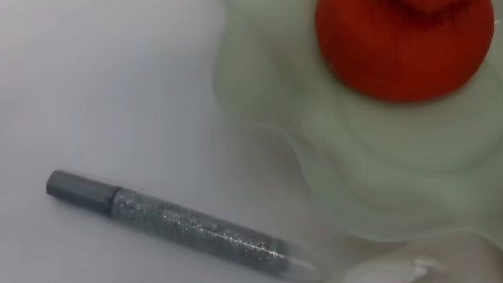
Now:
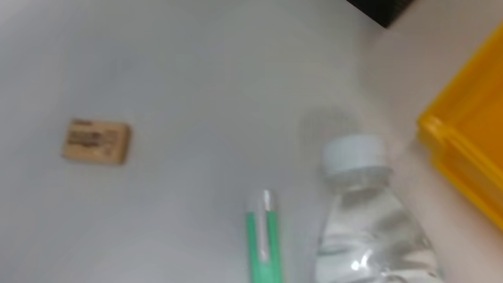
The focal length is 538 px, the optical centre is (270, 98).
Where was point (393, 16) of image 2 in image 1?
out of view
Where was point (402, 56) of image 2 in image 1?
out of view
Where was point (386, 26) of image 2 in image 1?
out of view
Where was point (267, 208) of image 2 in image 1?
out of view
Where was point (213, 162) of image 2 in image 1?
out of view
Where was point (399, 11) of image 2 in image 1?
out of view
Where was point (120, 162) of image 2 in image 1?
out of view
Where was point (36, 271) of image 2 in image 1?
out of view
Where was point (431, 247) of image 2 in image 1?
out of view
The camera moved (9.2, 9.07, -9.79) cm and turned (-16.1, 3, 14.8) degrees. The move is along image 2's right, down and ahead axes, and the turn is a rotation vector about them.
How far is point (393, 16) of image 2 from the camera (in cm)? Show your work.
Match in image 1: out of view, so can't triangulate
Estimated depth ≈ 30.5 cm
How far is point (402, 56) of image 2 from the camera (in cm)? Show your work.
Match in image 1: out of view, so can't triangulate
Estimated depth ≈ 30.9 cm
